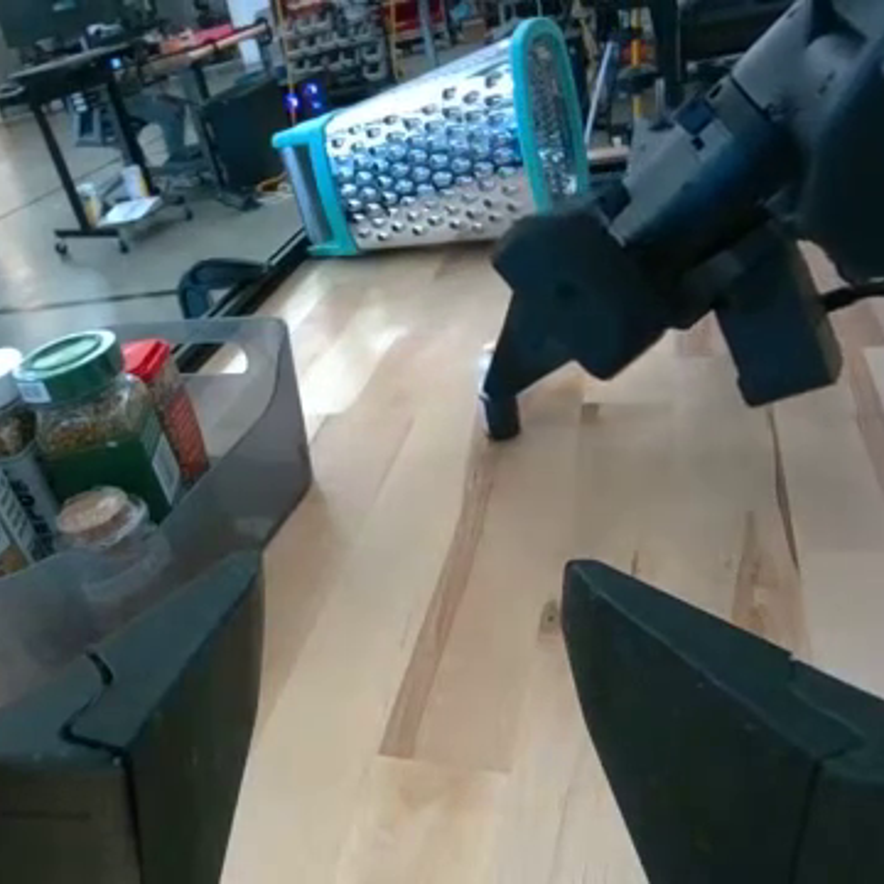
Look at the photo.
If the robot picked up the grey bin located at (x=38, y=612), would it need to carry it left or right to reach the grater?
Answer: right
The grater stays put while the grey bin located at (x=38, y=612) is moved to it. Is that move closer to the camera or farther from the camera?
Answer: farther
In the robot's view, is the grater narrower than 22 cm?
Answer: yes
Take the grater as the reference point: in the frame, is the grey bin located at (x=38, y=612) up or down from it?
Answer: down
